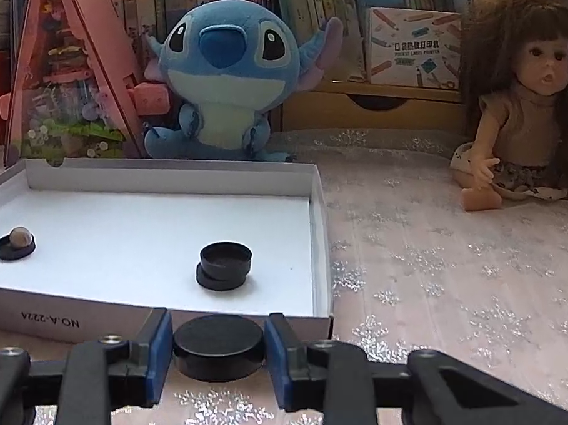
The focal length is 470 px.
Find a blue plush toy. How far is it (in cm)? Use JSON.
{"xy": [231, 57], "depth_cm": 43.9}
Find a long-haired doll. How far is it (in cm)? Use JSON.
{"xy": [530, 71], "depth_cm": 38.4}
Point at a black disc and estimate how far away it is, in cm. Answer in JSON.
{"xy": [217, 356], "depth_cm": 12.7}
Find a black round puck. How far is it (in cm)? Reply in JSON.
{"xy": [5, 251], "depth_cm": 33.5}
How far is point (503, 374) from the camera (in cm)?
21.2
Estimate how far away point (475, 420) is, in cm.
5.8
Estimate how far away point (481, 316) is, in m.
0.259
